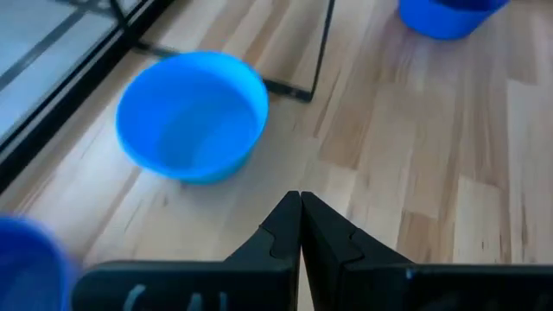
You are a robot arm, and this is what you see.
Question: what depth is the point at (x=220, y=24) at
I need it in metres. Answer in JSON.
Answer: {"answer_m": 0.333}

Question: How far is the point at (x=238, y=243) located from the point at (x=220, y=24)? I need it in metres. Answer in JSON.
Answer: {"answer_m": 0.257}

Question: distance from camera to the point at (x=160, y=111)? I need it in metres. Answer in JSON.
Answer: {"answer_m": 0.252}

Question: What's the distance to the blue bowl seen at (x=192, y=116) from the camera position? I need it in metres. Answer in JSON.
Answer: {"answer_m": 0.265}

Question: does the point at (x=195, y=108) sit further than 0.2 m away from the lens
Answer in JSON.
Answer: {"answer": true}

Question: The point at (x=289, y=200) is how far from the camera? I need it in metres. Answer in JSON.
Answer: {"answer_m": 0.095}

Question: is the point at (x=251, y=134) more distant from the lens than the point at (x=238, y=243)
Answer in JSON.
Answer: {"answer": true}

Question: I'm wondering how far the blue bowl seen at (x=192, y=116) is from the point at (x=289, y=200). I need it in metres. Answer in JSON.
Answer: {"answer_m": 0.198}

